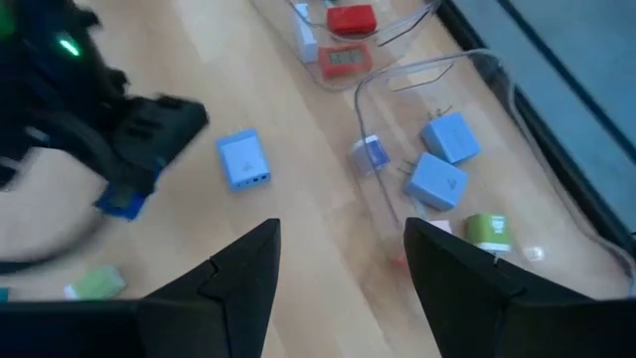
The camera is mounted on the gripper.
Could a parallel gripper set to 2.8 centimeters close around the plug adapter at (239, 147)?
Nope.
